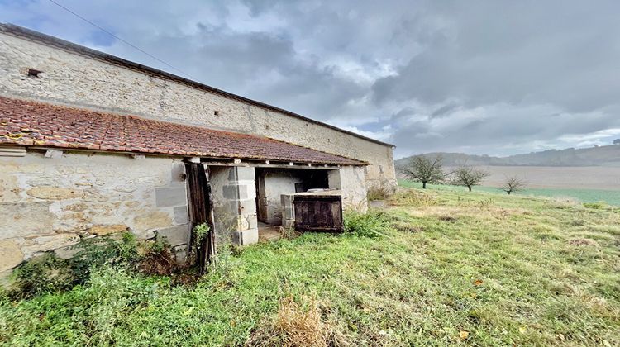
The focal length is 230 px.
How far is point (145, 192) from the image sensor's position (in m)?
4.29

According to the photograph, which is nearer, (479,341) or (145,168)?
(479,341)

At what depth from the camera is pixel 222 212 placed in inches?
228

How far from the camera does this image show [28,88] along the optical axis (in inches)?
208

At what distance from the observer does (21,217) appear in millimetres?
3156

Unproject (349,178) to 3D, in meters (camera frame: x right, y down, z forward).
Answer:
(1.68, 0.23, 9.62)

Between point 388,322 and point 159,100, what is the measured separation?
29.2 feet

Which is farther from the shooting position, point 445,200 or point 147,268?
point 445,200

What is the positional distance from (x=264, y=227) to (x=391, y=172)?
17.3m

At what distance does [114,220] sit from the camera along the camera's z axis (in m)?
3.93

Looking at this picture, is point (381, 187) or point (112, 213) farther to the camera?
point (381, 187)

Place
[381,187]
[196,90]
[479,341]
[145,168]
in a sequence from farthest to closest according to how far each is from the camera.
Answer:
[381,187]
[196,90]
[145,168]
[479,341]

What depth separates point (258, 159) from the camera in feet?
19.0

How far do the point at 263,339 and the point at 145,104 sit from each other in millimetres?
7950

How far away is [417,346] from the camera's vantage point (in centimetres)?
227

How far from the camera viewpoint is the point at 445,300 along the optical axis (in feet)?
10.0

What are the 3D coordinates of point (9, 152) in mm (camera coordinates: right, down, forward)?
(-4134, -290, 3098)

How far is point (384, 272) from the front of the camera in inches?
152

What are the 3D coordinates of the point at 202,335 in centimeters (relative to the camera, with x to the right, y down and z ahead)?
(-115, 174, 242)

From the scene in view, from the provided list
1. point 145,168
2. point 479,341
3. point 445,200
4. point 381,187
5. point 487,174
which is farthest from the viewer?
point 487,174

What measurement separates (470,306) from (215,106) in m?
9.90

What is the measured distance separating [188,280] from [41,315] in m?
1.56

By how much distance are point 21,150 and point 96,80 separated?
14.3 ft
